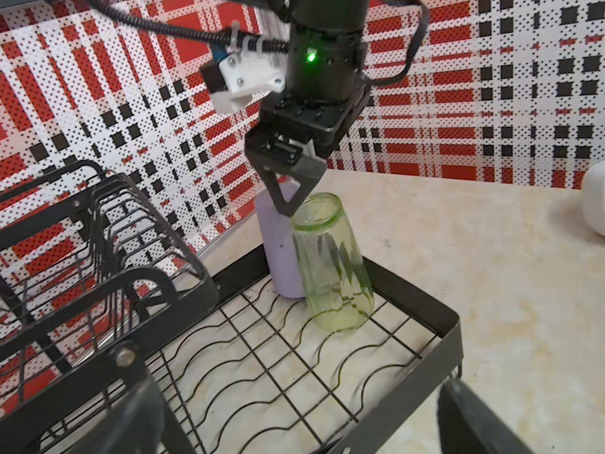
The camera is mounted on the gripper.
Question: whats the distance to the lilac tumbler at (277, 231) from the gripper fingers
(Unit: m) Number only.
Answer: 0.37

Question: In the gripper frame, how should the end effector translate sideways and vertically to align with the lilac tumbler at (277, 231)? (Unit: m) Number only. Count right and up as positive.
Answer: [-0.02, -0.16]

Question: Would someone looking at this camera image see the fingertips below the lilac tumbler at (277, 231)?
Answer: yes

